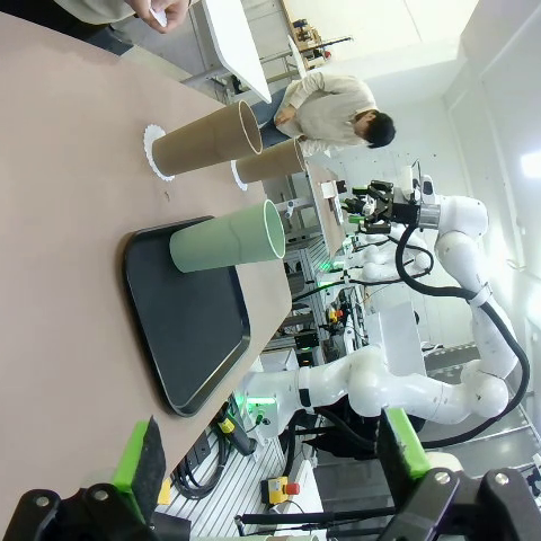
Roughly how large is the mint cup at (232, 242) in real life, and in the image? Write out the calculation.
Physical size ≈ 17.3 cm
Opposite edges: (173, 263), (282, 226)
Size in pixels = √((282 − 173)² + (263 − 226)²) = 115 px
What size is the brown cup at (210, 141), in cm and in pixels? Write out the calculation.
Physical size ≈ 17.1 cm
Opposite edges: (154, 162), (257, 124)
Size in pixels = √((257 − 154)² + (162 − 124)²) = 110 px
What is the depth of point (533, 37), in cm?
223.5
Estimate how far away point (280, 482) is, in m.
1.079
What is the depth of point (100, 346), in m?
0.424
